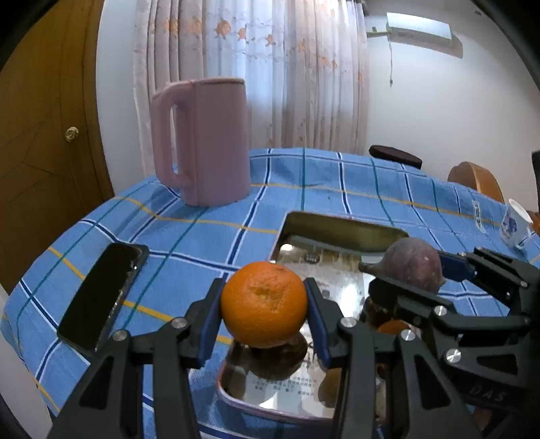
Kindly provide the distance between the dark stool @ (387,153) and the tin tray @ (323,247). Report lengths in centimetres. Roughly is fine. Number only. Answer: 201
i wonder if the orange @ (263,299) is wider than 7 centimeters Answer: no
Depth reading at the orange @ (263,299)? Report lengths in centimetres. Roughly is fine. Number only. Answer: 9
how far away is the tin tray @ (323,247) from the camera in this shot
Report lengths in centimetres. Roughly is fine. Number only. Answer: 24
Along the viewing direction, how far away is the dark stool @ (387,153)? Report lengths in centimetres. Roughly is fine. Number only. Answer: 168
